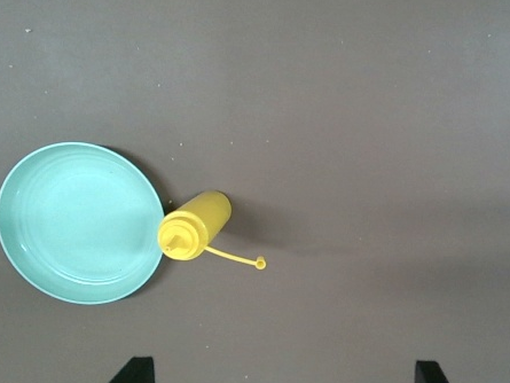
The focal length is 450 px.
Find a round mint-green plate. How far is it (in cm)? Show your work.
Position in the image: (79, 215)
Edges: (74, 302), (83, 144)
Apparent span = √((83 - 74)² + (302 - 144)²) = 158 px
Real span ≈ 19.5 cm
Depth = focal length × real span / apparent span = 450 × 19.5 / 158 = 55.5 cm
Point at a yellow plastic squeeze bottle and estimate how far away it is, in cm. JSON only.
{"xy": [186, 232], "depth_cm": 40.5}
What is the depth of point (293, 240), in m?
0.562
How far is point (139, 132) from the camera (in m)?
0.529
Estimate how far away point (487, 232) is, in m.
0.568
